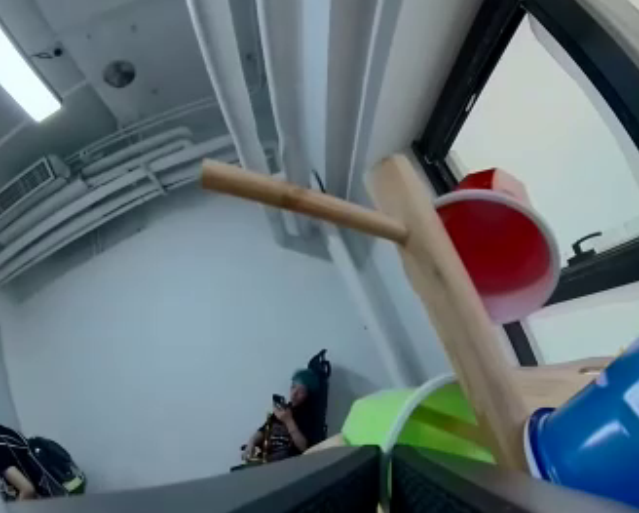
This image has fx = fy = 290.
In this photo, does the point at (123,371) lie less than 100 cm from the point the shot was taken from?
No
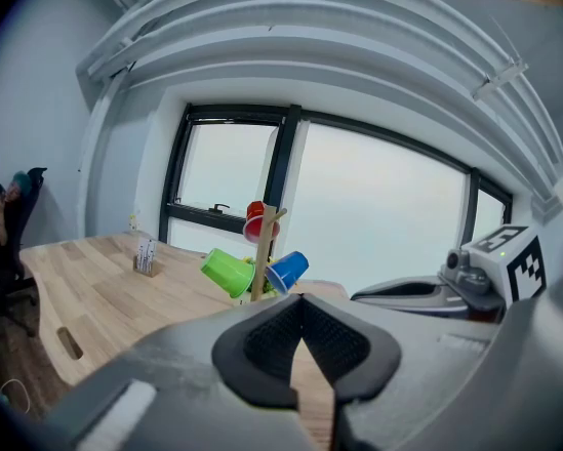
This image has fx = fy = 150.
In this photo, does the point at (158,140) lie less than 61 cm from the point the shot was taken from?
No
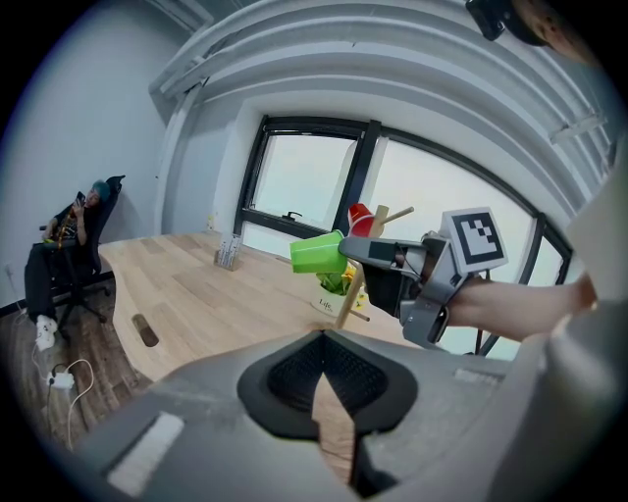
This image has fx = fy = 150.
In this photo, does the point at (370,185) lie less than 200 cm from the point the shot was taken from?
Yes
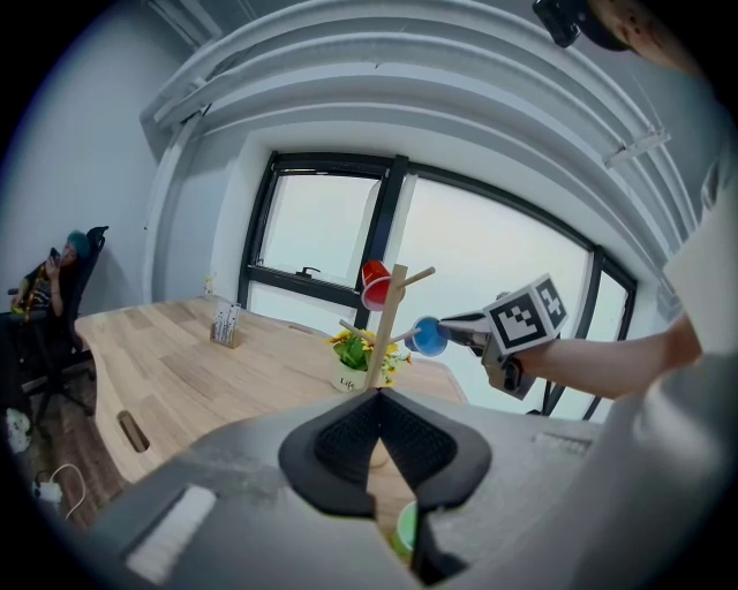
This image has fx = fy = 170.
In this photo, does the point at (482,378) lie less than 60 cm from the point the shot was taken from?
No
